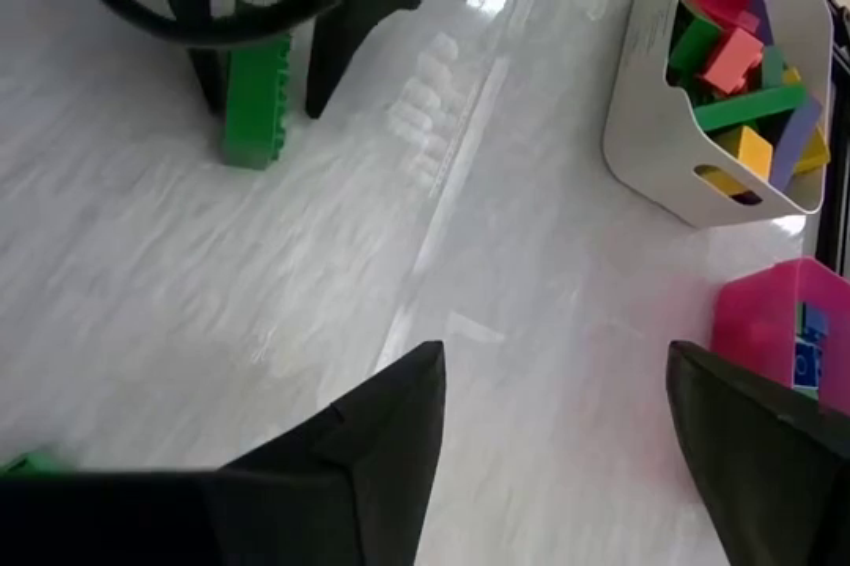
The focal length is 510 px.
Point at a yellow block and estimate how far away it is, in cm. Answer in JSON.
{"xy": [743, 142], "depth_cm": 31.2}
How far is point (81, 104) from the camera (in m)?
0.210
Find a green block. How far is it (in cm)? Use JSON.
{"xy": [740, 109], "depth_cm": 30.6}
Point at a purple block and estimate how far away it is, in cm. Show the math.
Pixel: (798, 131)
Opposite edges: (770, 184), (814, 99)
Apparent size = sqrt((814 - 770)**2 + (184 - 99)**2) = 96 px
Actual size ~ 6.3 cm
Depth = focal length * actual size / apparent size = 510 * 6.3 / 96 = 33.5 cm
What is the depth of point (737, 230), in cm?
42.8
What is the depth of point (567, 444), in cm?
30.9
